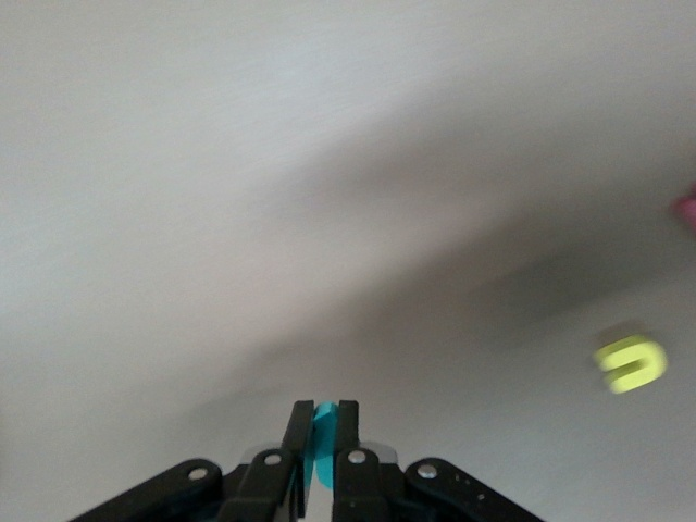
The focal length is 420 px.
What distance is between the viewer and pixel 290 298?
0.206 meters

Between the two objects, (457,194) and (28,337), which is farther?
(28,337)

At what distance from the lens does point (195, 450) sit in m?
0.239

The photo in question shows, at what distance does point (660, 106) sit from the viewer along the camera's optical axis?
16.9 centimetres

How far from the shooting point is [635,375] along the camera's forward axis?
0.200 m

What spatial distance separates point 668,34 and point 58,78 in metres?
0.250

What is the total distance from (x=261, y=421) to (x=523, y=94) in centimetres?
20.5

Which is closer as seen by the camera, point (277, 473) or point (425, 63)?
point (277, 473)

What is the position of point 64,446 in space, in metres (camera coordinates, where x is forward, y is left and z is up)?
(0.245, 0.168, -0.106)

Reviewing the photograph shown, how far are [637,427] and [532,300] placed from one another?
94 millimetres

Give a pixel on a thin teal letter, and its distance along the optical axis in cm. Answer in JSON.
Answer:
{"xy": [321, 433], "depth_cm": 14.8}

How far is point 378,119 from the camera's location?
178 mm

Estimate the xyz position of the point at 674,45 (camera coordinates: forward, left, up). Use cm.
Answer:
(16.2, -12.5, 8.6)

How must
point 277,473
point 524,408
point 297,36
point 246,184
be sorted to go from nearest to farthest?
point 277,473
point 297,36
point 246,184
point 524,408

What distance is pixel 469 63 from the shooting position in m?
0.169

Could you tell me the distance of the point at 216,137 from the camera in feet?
0.605

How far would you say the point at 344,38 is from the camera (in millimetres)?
169

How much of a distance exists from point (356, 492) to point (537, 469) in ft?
0.576
